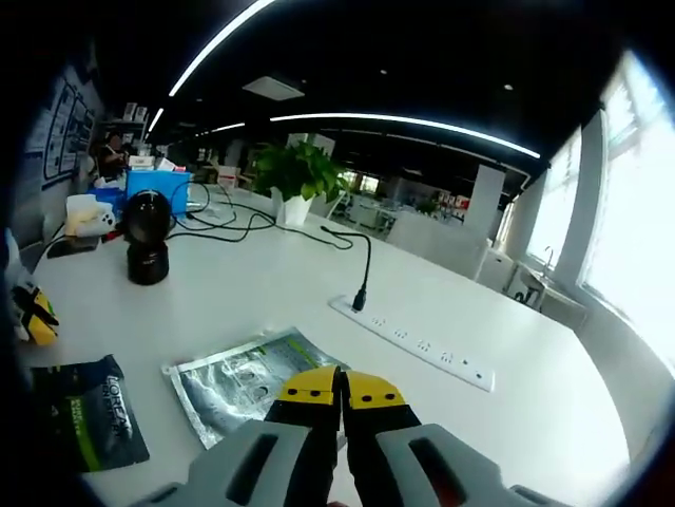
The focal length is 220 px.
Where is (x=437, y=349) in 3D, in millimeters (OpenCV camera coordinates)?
(135, 138, 309)

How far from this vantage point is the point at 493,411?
0.619 feet

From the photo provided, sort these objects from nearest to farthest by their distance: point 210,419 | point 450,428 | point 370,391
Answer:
point 370,391
point 210,419
point 450,428

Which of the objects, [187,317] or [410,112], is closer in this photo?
[187,317]

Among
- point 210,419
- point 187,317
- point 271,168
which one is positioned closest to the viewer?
point 210,419

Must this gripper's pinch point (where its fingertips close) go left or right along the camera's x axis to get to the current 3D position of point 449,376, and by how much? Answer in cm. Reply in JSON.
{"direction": "right", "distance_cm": 12.3}

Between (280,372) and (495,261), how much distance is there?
2919mm

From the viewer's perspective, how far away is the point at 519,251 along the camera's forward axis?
3.33 metres

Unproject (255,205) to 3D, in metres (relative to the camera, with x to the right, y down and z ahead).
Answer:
(-0.451, -0.262, 0.979)

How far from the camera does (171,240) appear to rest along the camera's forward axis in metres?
0.40

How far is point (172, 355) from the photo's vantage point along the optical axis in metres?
0.16

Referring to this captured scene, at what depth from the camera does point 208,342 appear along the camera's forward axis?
20.0cm

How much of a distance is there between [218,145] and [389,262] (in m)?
6.08

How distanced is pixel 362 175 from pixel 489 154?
310.9cm

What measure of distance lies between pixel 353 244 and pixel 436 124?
371.4 cm

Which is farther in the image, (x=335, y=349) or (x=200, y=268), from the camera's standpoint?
(x=200, y=268)

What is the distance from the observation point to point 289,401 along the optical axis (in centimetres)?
6.8

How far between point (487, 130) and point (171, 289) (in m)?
4.16

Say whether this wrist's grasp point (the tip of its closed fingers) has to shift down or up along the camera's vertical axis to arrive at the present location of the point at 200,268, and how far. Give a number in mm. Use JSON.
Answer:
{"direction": "up", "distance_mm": 40}

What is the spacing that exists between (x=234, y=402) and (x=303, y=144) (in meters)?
0.77

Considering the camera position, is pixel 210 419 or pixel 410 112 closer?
pixel 210 419

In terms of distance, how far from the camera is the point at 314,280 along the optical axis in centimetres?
43.1

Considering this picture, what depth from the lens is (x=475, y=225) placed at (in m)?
4.42

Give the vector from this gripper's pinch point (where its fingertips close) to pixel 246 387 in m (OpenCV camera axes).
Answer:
(-0.101, 0.055, 0.028)

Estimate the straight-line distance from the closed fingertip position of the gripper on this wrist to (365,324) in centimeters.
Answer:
21.0

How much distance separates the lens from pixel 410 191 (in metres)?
5.02

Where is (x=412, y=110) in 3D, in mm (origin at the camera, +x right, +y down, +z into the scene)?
(1081, -2582, 3114)
